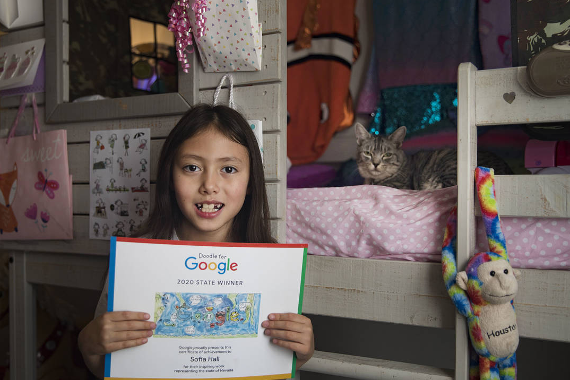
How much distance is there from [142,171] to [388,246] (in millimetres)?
727

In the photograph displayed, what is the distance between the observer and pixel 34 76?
5.17 ft

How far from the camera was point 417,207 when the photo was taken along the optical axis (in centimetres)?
124

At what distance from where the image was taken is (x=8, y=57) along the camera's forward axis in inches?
65.8

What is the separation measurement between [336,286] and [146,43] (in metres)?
1.85

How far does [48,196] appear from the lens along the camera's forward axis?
157 cm

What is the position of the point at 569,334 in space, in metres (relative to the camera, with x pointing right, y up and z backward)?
(0.61, -0.31, -1.03)

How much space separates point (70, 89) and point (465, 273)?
1.78m

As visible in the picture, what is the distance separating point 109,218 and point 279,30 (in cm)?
76

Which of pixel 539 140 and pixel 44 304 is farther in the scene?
pixel 44 304

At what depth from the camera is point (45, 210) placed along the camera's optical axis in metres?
1.58

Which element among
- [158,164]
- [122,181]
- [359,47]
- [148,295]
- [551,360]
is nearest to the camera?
[148,295]

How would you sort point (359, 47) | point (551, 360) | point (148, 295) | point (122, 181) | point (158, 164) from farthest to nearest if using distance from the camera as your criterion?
point (359, 47) → point (551, 360) → point (122, 181) → point (158, 164) → point (148, 295)

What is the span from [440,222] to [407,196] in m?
0.15

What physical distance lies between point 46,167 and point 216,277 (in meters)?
1.00

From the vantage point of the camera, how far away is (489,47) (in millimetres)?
1776

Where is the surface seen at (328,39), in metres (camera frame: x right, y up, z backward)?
(0.20, 0.68, -2.20)

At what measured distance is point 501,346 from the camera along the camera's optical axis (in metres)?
1.03

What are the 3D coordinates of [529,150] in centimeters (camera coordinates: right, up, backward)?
(73, 12, -145)

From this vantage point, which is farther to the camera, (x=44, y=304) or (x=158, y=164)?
(x=44, y=304)

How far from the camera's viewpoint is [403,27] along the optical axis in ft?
6.57

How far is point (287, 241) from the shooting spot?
1.38 metres

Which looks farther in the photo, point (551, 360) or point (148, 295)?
point (551, 360)
